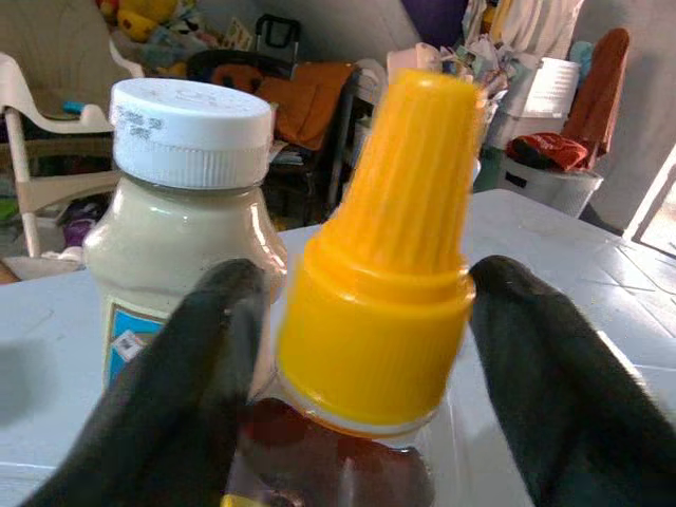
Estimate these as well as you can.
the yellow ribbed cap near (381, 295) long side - 0.054 m
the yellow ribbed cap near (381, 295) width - 0.024 m
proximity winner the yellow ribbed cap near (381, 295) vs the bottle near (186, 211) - The yellow ribbed cap
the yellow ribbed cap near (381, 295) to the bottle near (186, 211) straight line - 0.068 m
